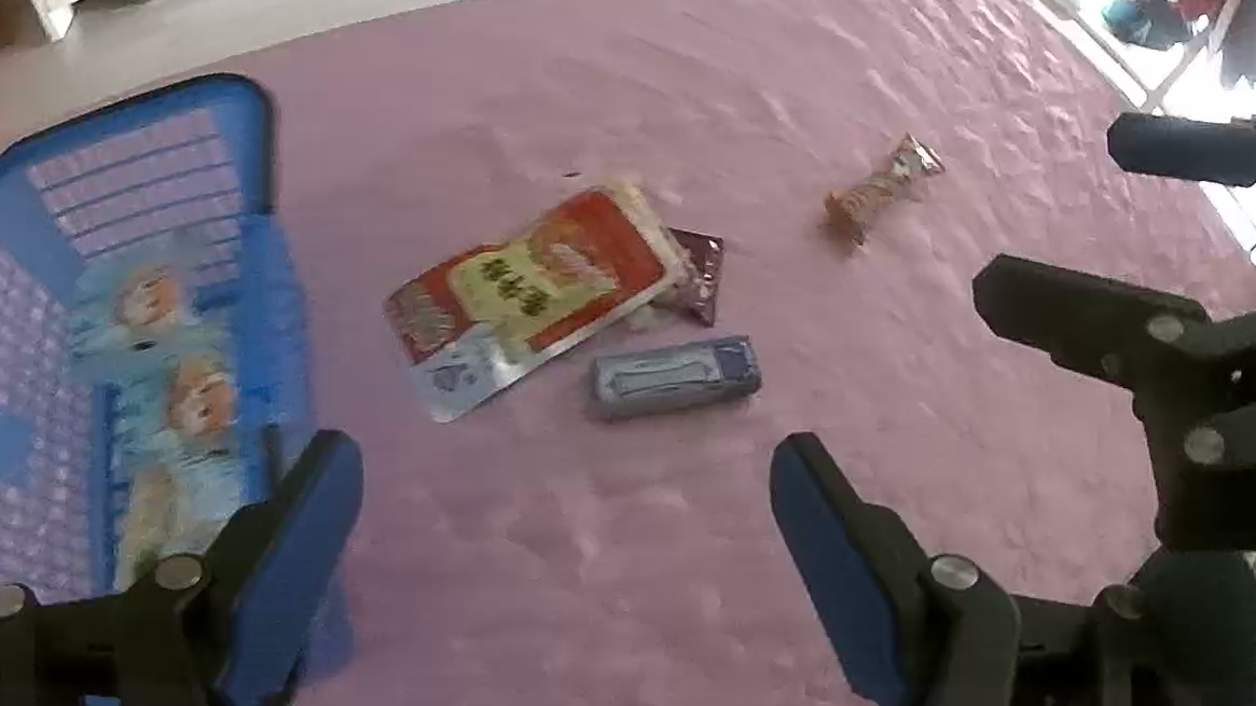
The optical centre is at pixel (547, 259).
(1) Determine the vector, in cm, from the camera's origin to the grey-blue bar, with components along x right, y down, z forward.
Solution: (5.2, 5.4, 29.2)
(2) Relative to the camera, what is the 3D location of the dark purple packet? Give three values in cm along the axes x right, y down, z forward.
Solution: (7.2, 0.6, 34.3)
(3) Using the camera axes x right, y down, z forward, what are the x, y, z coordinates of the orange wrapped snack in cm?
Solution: (18.8, -4.3, 35.4)
